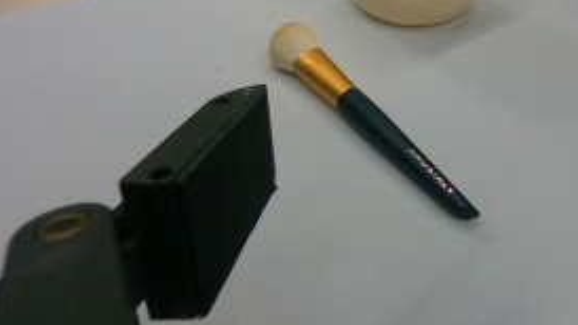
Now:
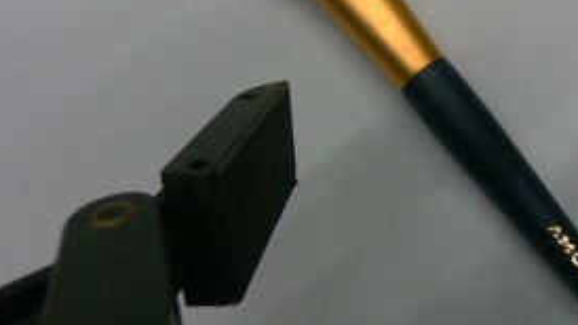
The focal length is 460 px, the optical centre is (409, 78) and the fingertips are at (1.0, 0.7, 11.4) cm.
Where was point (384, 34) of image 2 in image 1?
[329, 80]
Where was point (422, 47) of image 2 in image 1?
[348, 84]
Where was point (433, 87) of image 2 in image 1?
[355, 102]
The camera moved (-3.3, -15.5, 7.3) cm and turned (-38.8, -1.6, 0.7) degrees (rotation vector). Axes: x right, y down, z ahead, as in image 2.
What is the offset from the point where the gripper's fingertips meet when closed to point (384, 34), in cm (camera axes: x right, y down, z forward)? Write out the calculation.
Same point in image 1: (329, 80)
Lens distortion: small
With the camera's turn undone = (329, 80) rotated by (38.8, 1.6, -0.7) degrees = (320, -286)
Disparity in y = -286 - 34 = -320 px
Pixels from centre = -286 - 78 = -364 px
Depth = (focal length * move down - pixels from centre * move ahead) / disparity = (460 * (-15.5) - (-364) * 7.3) / (-320) = (-7130 - (-2657.2)) / (-320) = -4472.8 / (-320) = 14.0 cm
Right of the camera = (x - centre x) * depth / focal length = (384 - 409) * 14.0 / 460 = -0.8 cm
Down from the camera = (y - centre y) * depth / focal length = (34 - 78) * 14.0 / 460 = -1.3 cm
From the fingertips = (right, down, depth) - fingertips = (-0.8, -1.3, 14.0) - (1.0, 0.7, 11.4) = (-1.8, -2.0, 2.6) cm
Between the fingers? no
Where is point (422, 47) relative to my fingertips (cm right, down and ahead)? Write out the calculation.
Same point in image 1: (348, 84)
Lens distortion: small
With the camera's turn undone = (348, 84) rotated by (38.8, 1.6, -0.7) degrees = (345, -280)
Disparity in y = -280 - 47 = -327 px
Pixels from centre = -280 - 78 = -358 px
Depth = (focal length * move down - pixels from centre * move ahead) / disparity = (460 * (-15.5) - (-358) * 7.3) / (-327) = (-7130 - (-2613.4)) / (-327) = -4516.6 / (-327) = 13.8 cm
Right of the camera = (x - centre x) * depth / focal length = (422 - 409) * 13.8 / 460 = 0.4 cm
Down from the camera = (y - centre y) * depth / focal length = (47 - 78) * 13.8 / 460 = -0.9 cm
From the fingertips = (right, down, depth) - fingertips = (0.4, -0.9, 13.8) - (1.0, 0.7, 11.4) = (-0.6, -1.6, 2.4) cm
Between the fingers? no
